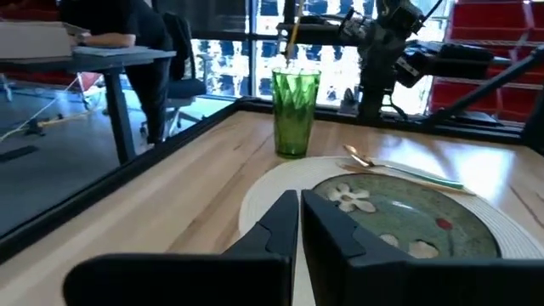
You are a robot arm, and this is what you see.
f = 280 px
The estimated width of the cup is seven centimetres.
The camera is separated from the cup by forty-six centimetres.
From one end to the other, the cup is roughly sixteen centimetres.
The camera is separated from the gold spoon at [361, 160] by forty-nine centimetres.
